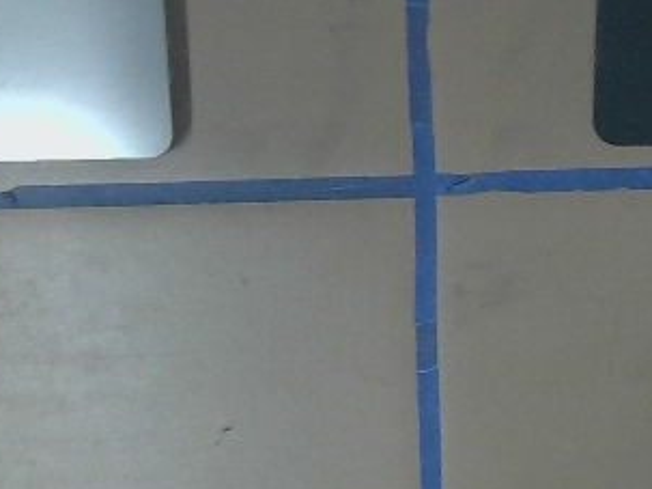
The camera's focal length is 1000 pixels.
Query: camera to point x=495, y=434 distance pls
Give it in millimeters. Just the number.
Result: 456
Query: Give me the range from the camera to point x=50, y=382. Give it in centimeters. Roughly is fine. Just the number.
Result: 47
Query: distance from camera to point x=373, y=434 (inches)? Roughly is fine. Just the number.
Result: 18
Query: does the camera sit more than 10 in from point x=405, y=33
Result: yes
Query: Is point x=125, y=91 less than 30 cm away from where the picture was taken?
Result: no
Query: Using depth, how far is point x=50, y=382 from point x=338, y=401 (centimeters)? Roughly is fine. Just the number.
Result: 13
